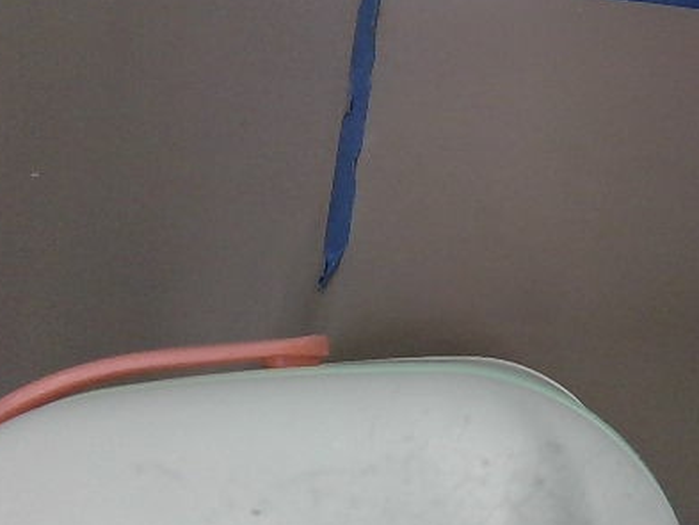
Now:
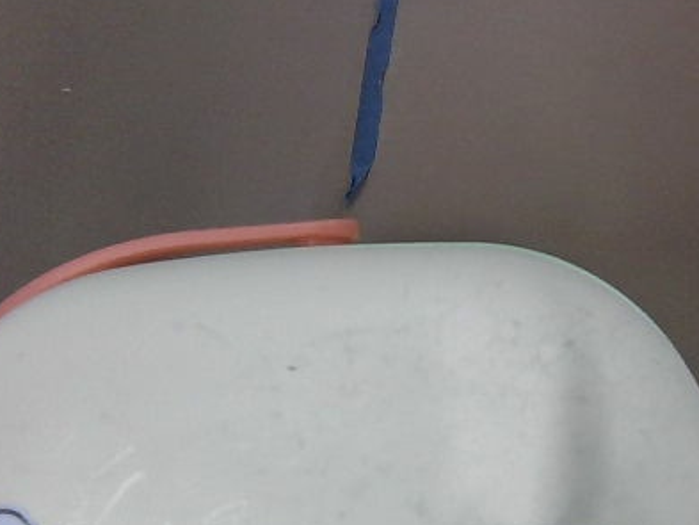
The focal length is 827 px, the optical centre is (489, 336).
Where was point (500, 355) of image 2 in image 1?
[470, 495]
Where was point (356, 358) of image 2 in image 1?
[322, 500]
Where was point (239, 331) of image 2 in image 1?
[201, 473]
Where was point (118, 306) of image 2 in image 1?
[76, 446]
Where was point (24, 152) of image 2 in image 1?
out of view
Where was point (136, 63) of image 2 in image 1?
[105, 147]
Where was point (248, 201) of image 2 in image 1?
[218, 286]
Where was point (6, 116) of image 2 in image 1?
out of view
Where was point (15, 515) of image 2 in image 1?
out of view
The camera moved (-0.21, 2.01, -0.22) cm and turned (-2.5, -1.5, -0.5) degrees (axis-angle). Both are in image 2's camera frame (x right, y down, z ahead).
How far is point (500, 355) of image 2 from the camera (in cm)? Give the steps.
Match in image 1: (470, 495)
Lens distortion: small
Corrected for the turn = (470, 495) rotated by (2.5, 1.5, 0.5) degrees = (490, 458)
Disparity in y = 458 - 355 = 103 px
Pixels from centre = 458 - 336 = 122 px
Depth = (focal length × move down - pixels from centre × move ahead) / disparity = (827 × 2.01 - 122 × (-0.22)) / 103 = (1662.27 - (-26.84)) / 103 = 1689.11 / 103 = 16.4 cm
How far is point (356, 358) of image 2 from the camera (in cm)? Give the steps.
Match in image 1: (322, 500)
Lens distortion: small
Corrected for the turn = (322, 500) rotated by (2.5, 1.5, 0.5) degrees = (344, 461)
Disparity in y = 461 - 358 = 103 px
Pixels from centre = 461 - 336 = 125 px
Depth = (focal length × move down - pixels from centre × move ahead) / disparity = (827 × 2.01 - 125 × (-0.22)) / 103 = (1662.27 - (-27.5)) / 103 = 1689.77 / 103 = 16.4 cm
